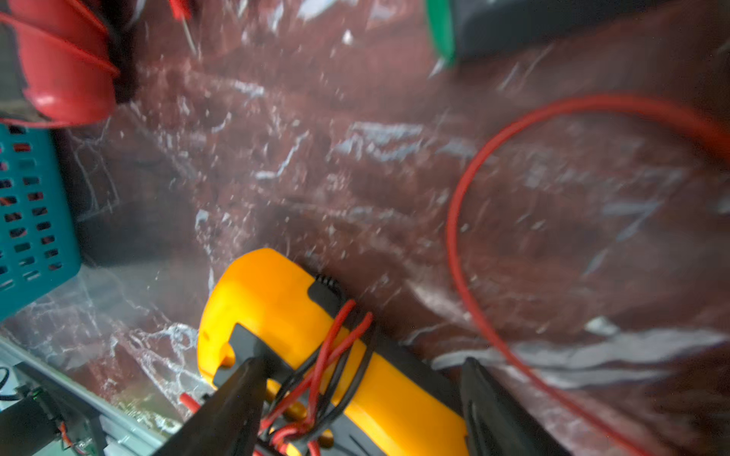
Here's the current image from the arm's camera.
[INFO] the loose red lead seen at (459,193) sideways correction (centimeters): right by 3.6
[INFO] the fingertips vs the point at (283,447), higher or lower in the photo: higher
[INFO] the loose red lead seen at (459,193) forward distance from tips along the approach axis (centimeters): 2.6
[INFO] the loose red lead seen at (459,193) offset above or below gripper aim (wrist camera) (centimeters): up by 5.5
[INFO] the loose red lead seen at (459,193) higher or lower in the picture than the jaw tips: higher
